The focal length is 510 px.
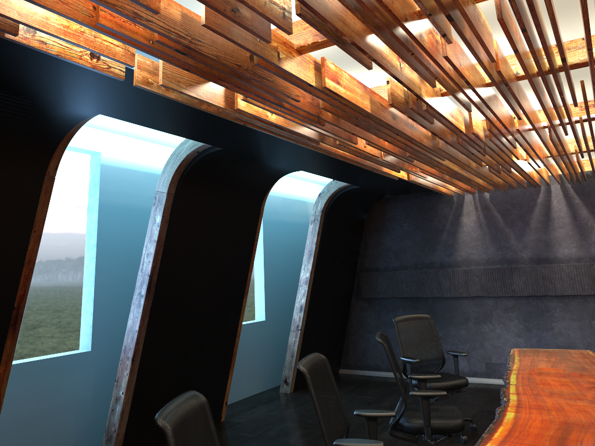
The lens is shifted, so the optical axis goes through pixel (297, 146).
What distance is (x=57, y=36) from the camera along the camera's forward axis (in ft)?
7.87

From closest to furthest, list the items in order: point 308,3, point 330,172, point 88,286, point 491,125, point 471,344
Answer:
point 308,3 → point 491,125 → point 88,286 → point 330,172 → point 471,344

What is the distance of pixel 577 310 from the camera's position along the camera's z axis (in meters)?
7.42

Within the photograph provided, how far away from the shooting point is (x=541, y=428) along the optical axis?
10.0 ft

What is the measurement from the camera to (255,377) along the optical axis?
25.9ft

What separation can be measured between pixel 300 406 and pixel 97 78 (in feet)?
18.5

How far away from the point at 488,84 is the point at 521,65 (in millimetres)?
849

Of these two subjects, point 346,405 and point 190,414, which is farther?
point 346,405

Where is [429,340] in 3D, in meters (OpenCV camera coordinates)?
(1.59, 2.33, 6.13)

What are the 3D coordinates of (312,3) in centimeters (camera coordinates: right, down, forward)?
(7, -63, 225)

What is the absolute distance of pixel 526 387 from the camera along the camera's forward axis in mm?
4064

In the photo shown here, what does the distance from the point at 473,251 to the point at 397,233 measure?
4.36 feet

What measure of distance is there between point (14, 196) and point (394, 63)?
3049mm

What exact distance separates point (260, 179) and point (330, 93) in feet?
10.2

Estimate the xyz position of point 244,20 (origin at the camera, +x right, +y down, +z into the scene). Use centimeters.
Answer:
(-25, -59, 238)

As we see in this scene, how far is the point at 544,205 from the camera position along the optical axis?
790 centimetres

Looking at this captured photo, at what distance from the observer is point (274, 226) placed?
9.00m

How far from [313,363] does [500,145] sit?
117 inches

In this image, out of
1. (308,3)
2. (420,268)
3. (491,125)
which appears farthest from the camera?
(420,268)

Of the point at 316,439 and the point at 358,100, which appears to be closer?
the point at 358,100

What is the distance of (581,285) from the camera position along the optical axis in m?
7.44

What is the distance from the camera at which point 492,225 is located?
8.25m

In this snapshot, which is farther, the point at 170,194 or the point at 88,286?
the point at 88,286
